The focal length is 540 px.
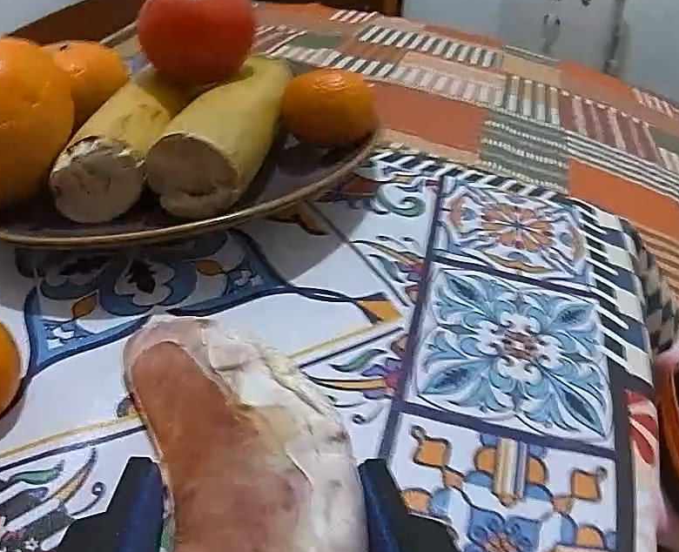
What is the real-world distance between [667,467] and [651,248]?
357 millimetres

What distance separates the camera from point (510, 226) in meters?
0.22

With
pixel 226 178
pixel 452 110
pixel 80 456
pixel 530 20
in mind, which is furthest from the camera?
pixel 530 20

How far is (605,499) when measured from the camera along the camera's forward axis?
12.6cm

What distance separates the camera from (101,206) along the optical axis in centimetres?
17.8

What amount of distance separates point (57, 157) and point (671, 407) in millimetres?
377

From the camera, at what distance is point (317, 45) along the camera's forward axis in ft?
3.21

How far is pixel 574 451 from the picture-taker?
0.14 m

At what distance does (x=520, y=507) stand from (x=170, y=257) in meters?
0.14

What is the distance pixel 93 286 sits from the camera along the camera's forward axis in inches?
6.79

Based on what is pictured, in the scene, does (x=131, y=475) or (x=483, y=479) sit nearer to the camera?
(x=131, y=475)

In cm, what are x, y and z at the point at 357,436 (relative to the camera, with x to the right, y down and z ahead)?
(0.5, 4.2, 13.8)

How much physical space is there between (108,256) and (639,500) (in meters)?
0.19

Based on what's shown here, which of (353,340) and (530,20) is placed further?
(530,20)

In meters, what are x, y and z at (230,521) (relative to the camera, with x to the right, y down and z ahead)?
(-0.020, 0.047, 0.093)

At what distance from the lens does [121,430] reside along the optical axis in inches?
5.15

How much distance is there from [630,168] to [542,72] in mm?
378

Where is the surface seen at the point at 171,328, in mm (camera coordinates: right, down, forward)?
(-42, 13, 131)

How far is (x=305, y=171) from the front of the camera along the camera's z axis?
7.94 inches

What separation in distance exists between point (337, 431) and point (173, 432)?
38mm

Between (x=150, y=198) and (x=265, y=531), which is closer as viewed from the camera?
(x=265, y=531)

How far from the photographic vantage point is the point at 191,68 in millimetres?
199

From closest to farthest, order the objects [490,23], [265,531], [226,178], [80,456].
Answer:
1. [265,531]
2. [80,456]
3. [226,178]
4. [490,23]
